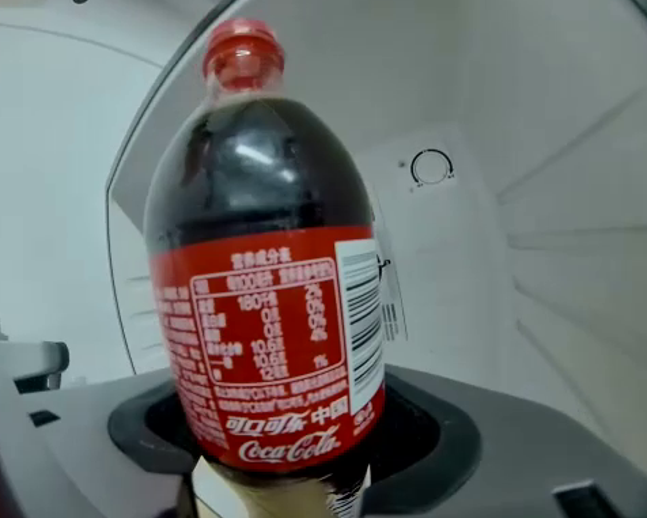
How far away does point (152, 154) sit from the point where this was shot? 13.7 cm
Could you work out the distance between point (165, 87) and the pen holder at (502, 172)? no pen holder visible
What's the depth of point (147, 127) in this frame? 10.7 cm
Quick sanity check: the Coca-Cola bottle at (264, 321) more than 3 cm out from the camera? yes
